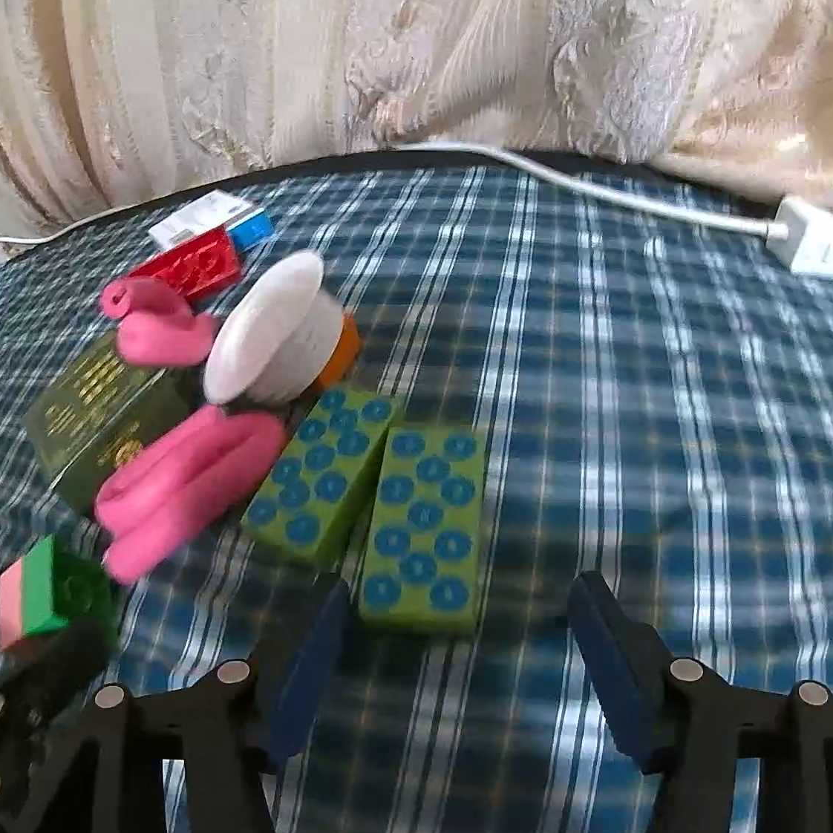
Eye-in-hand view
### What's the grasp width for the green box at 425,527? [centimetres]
3.0

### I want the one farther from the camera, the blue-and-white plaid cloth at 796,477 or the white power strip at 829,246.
white power strip

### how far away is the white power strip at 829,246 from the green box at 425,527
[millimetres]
295

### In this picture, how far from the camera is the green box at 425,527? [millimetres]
123

